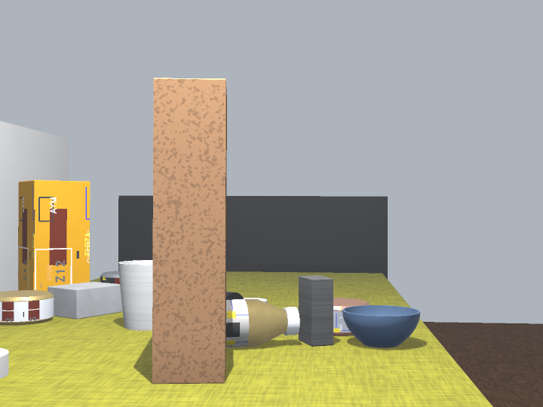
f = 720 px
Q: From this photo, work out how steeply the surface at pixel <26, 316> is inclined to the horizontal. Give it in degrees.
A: 90 degrees
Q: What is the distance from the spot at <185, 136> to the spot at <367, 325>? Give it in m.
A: 0.29 m
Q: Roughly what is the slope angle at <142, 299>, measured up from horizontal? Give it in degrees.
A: 84 degrees
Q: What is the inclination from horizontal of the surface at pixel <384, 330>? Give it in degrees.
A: 64 degrees
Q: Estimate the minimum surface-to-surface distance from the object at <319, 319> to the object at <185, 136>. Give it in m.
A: 0.10 m
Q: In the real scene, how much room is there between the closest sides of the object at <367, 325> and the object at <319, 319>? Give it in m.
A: 0.01 m
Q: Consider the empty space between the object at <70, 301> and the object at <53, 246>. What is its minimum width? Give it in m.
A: 0.04 m
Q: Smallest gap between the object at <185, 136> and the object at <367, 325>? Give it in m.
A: 0.14 m
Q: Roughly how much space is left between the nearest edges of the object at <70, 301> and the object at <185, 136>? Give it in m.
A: 0.28 m
